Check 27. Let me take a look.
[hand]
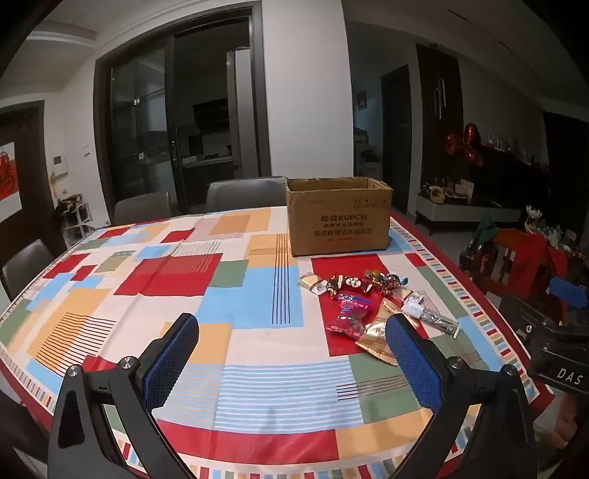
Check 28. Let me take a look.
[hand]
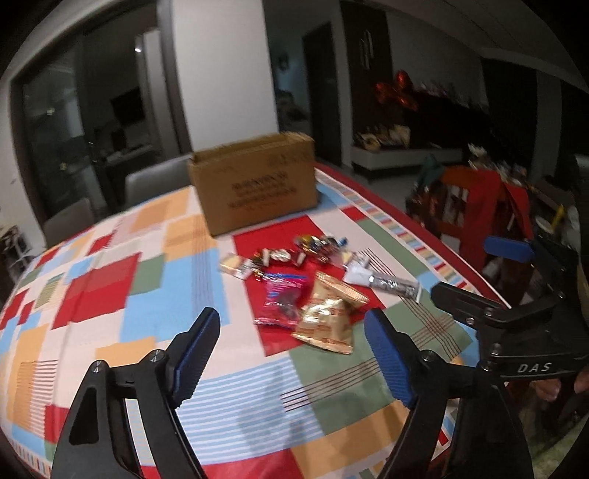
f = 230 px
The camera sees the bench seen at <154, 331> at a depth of 25.8 centimetres.
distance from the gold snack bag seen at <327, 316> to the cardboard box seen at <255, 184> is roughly 27.4 centimetres
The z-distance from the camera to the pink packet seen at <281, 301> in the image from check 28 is 26.1 centimetres.
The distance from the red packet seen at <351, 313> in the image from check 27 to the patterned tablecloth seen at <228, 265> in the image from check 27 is 29.9 centimetres.
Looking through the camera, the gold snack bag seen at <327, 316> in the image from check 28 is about 22.4 centimetres away.
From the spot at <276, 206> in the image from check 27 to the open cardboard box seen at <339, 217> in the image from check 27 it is 48.1 centimetres.
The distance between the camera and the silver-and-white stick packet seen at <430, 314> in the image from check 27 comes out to 29.8 centimetres.
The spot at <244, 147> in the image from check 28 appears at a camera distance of 47.5 centimetres.
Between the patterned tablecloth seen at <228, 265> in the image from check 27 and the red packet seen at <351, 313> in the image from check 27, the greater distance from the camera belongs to the patterned tablecloth.
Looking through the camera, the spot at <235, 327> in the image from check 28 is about 26.1 centimetres away.
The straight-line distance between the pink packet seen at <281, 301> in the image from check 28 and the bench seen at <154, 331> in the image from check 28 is 18.5 centimetres.
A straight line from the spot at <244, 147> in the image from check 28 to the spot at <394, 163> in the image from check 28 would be 232.2 centimetres long.
